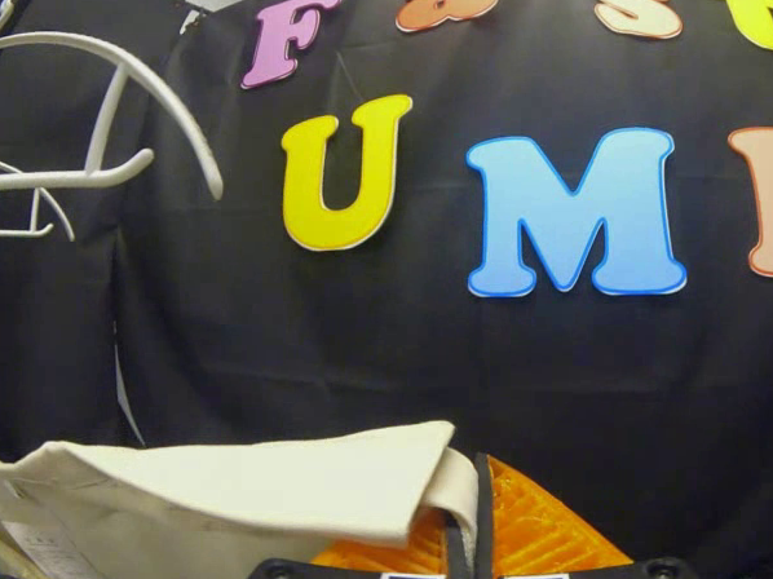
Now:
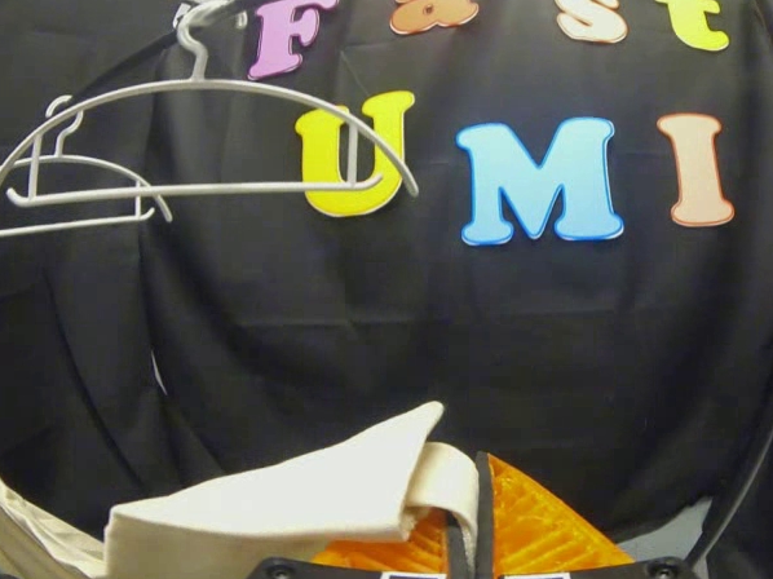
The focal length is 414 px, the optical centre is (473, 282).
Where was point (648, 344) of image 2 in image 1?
[707, 434]
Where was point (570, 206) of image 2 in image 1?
[614, 247]
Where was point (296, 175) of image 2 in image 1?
[276, 197]
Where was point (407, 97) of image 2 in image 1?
[404, 102]
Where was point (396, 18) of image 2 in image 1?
[403, 15]
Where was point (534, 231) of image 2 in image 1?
[564, 282]
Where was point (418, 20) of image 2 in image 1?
[427, 15]
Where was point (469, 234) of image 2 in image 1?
[478, 282]
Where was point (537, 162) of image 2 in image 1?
[570, 186]
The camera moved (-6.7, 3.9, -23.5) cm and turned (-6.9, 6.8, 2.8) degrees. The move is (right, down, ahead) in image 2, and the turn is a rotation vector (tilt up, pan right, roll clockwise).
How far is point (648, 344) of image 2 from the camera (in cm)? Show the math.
In image 1: (707, 434)
Lens distortion: too large to triangulate
Depth by eye: about 90.1 cm
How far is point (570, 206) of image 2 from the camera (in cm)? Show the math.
In image 1: (614, 247)
Lens distortion: too large to triangulate
Depth by eye: about 86.9 cm
